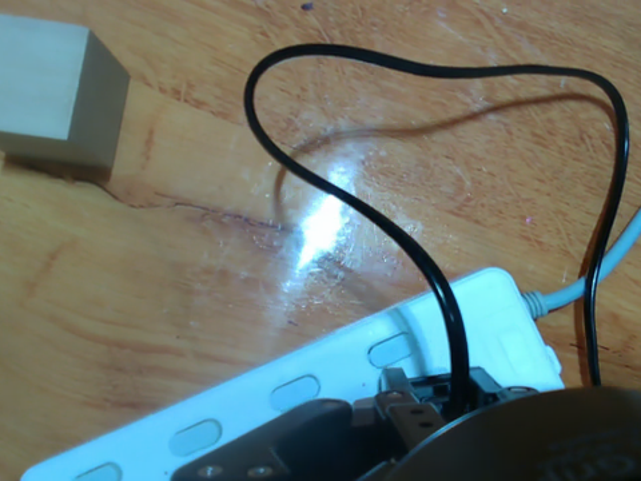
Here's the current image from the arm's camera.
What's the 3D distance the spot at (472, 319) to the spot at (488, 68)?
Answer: ~12.6 cm
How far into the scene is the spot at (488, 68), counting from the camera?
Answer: ~29.1 cm
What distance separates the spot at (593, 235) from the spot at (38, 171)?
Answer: ~26.4 cm
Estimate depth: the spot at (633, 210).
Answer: ~28.2 cm
